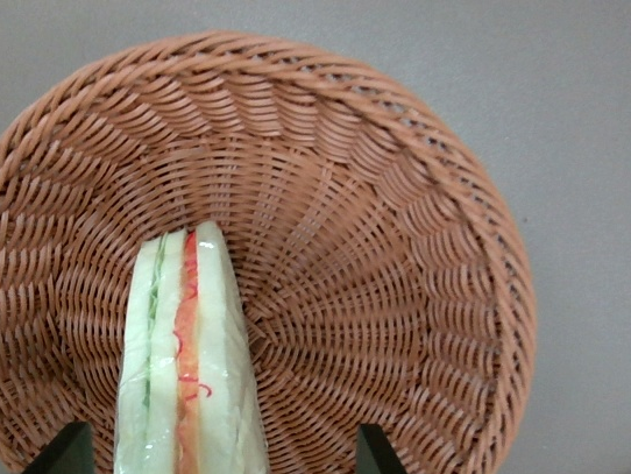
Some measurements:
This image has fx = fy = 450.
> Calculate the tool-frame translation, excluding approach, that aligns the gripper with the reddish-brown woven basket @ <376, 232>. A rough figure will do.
7 cm to the right, 7 cm up
